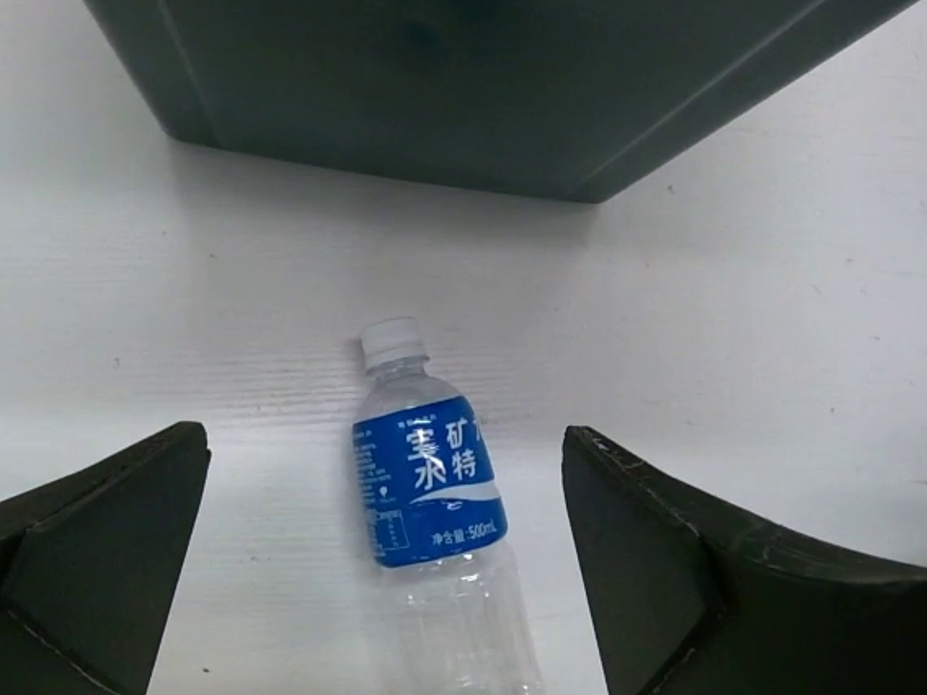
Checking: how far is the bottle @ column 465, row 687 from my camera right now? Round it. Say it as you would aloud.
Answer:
thirty centimetres
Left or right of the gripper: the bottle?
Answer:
right
